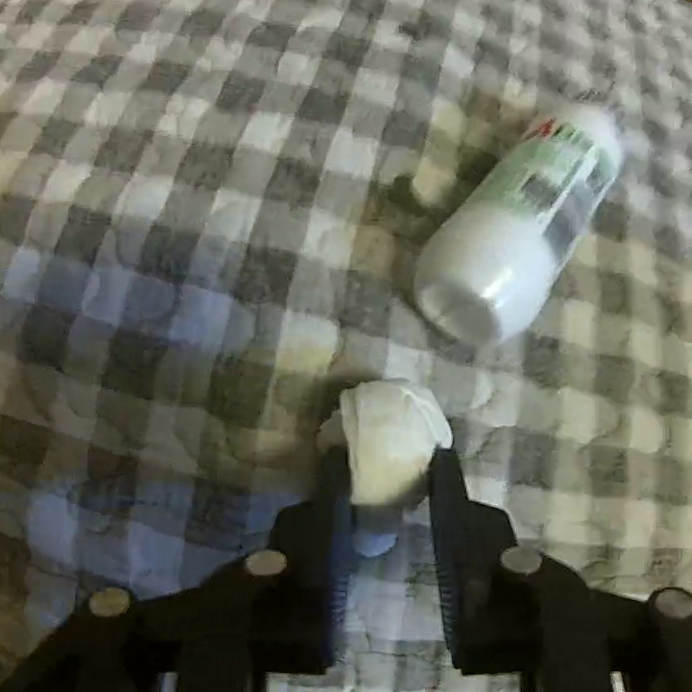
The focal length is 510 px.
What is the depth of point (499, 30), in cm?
20.6
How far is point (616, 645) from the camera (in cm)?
6.3
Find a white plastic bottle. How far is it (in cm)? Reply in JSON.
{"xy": [487, 271], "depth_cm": 12.7}
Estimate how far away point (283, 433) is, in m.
0.132
